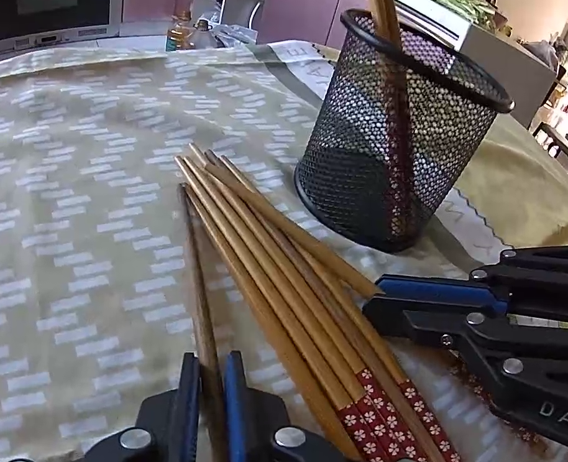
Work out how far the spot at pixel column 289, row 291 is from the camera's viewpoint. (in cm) 15.6 cm from the camera.
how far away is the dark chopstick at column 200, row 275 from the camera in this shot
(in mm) The dark chopstick at column 200, row 275 sits about 153 mm away.
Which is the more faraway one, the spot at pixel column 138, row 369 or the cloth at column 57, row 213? Looks like the cloth at column 57, row 213.
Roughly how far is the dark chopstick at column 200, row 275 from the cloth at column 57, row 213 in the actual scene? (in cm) Approximately 7.3 cm.
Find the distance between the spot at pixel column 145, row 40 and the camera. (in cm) Approximately 203.9 cm.
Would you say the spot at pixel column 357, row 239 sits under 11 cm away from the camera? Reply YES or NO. NO
